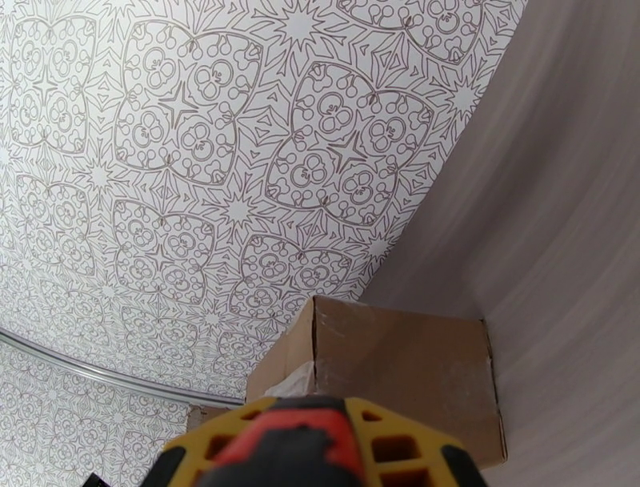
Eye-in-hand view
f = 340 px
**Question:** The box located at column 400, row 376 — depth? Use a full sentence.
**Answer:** The image puts the box located at column 400, row 376 at a depth of 20.4 centimeters.

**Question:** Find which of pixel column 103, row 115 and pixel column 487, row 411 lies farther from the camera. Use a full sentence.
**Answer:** Given pixel column 103, row 115 and pixel column 487, row 411, the farther one from the lens is pixel column 103, row 115.

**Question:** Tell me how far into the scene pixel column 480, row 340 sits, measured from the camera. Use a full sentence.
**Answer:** The distance between the lens and pixel column 480, row 340 is 24.5 centimeters.

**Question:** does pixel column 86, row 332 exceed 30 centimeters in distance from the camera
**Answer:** yes

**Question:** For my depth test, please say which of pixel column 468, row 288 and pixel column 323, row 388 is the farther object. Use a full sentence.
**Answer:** Of pixel column 468, row 288 and pixel column 323, row 388, the one sitting further away is pixel column 468, row 288.

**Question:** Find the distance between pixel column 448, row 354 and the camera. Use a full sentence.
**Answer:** Pixel column 448, row 354 is at a depth of 22.8 centimeters.

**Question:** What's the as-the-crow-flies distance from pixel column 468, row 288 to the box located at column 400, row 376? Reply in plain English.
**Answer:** Straight-line distance, pixel column 468, row 288 to the box located at column 400, row 376: 13.5 centimeters.

